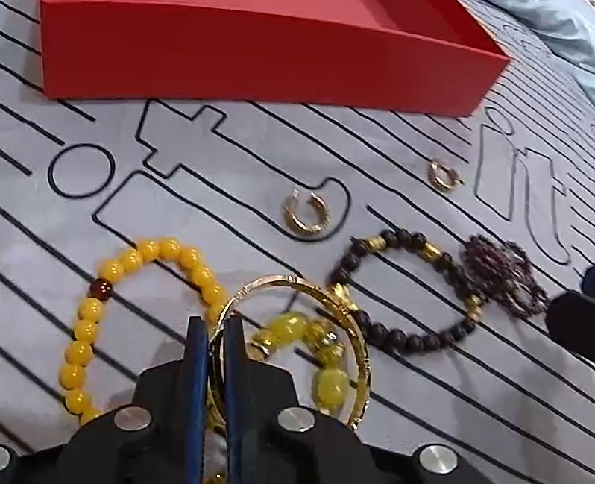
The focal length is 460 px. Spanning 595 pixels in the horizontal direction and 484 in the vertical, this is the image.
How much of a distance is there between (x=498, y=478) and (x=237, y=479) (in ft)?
0.453

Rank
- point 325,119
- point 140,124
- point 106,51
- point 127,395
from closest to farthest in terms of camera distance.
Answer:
point 127,395, point 106,51, point 140,124, point 325,119

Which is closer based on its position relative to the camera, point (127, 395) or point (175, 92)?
point (127, 395)

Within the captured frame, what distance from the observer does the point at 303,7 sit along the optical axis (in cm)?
27.2

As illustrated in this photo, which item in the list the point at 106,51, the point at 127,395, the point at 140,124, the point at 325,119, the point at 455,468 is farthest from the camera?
the point at 325,119

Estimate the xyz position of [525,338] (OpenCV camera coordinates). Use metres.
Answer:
(0.110, 0.046, 0.197)

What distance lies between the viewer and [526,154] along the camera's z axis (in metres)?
0.284

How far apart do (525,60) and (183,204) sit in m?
0.390

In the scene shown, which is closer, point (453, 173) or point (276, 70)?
point (276, 70)

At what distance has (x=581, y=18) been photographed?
51.4 centimetres

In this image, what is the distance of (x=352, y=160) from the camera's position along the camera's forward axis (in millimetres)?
210

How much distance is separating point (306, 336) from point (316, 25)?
121 millimetres

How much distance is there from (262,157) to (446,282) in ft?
0.318

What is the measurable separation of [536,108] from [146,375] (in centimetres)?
35.9

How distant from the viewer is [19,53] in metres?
0.171

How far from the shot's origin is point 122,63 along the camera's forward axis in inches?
6.29

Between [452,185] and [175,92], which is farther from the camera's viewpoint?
[452,185]

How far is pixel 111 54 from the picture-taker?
0.154 m

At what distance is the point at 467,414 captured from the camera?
165 mm

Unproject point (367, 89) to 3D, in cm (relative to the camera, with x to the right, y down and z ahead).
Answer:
(3.7, -7.5, 21.9)

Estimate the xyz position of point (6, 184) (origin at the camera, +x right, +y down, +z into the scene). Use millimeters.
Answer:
(-103, -20, 139)

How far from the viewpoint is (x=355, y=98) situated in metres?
0.222

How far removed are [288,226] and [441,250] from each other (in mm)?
75
